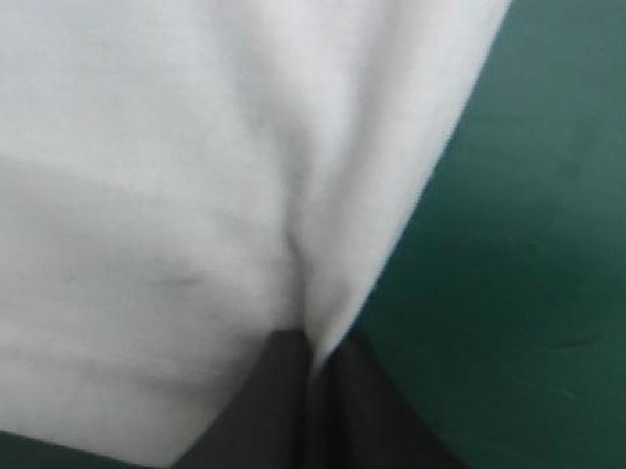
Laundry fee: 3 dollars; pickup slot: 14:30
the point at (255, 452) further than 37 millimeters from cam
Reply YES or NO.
YES.

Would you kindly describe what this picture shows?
A blurry close-up shows white fabric lying on a dark green surface, with a dark shape at the bottom edge.

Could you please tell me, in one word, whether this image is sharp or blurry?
Blurry

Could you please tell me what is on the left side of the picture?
It is a piece of white cloth.

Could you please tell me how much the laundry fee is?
3 dollars

